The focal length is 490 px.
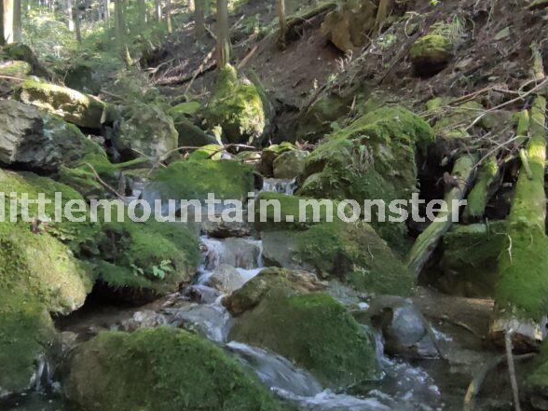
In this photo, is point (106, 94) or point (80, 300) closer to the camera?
point (80, 300)

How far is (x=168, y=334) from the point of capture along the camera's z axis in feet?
10.9

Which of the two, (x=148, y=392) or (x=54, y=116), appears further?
(x=54, y=116)

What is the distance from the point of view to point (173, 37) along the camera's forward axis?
28.6 meters

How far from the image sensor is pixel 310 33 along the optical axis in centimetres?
1800

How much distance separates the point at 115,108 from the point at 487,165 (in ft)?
26.1

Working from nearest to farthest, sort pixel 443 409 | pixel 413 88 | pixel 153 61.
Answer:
pixel 443 409 → pixel 413 88 → pixel 153 61

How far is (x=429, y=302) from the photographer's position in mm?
5840

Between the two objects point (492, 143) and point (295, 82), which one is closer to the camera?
point (492, 143)

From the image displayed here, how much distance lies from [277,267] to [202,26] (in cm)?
1984

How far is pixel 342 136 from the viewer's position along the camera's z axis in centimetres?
802

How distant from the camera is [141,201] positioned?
745 centimetres

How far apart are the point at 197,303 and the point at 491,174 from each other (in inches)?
169

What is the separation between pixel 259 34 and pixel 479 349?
64.0 feet

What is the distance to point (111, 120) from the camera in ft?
35.5

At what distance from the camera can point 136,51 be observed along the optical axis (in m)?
25.8

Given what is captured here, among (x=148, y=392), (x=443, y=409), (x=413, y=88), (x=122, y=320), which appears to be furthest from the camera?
(x=413, y=88)

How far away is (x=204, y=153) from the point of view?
1021cm

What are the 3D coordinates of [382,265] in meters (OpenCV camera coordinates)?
(1.33, 0.74, 6.21)

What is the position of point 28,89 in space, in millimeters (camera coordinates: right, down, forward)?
(-5069, -2401, 9857)

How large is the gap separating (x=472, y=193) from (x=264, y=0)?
2259 centimetres

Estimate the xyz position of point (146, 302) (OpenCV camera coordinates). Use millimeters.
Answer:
(-1362, 1033, 5126)

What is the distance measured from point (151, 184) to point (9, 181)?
3.47 meters
